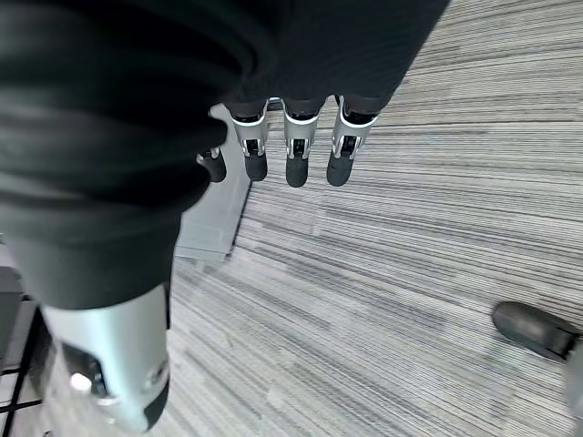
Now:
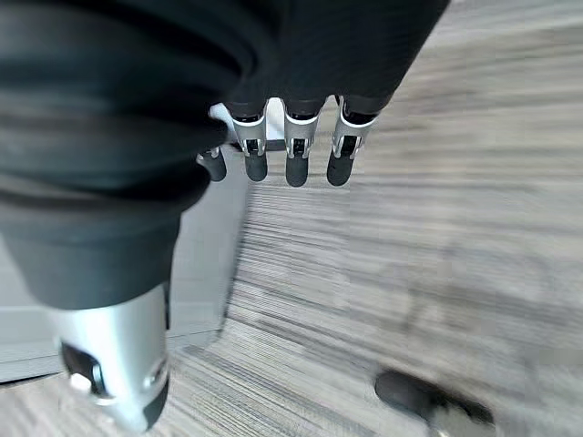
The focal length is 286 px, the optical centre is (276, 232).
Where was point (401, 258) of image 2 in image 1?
[364, 193]
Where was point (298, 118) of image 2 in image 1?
on the gripper
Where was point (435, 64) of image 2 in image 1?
hidden
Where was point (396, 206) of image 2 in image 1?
[365, 152]
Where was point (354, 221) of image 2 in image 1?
hidden
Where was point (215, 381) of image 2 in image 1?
[223, 292]
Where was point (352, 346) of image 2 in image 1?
[321, 263]
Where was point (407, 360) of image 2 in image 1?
[359, 273]
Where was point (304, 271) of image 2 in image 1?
[293, 207]
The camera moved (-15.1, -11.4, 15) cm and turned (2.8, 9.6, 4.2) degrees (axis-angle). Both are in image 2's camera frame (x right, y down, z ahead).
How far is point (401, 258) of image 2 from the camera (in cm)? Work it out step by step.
Match in image 1: (364, 193)
Lens distortion: small
Corrected for the turn = (364, 193) rotated by (-2.8, -9.6, -4.2) degrees = (311, 204)
Shift in x = 311 − 401 = -90 px
Pixels from centre = 311 − 276 = 35 px
Depth = (focal length × move right − pixels from centre × move ahead) / shift = (286 × (-15.1) − 35 × 15) / (-90) = (-4318.6 − 525) / (-90) = -4843.6 / (-90) = 53.8 cm
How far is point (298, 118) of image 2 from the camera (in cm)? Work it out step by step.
Match in image 1: it moves with the camera, so can't triangulate
Depth ≈ 14.1 cm
